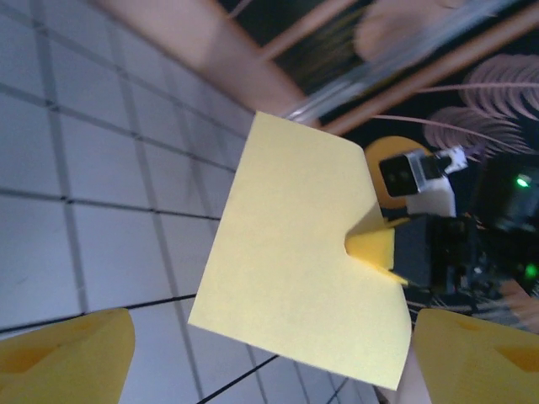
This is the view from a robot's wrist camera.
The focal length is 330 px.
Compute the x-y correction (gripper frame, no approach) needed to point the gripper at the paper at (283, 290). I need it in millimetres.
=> 10 millimetres right / 105 millimetres down
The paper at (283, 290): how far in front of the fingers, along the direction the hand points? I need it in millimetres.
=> approx. 136 millimetres
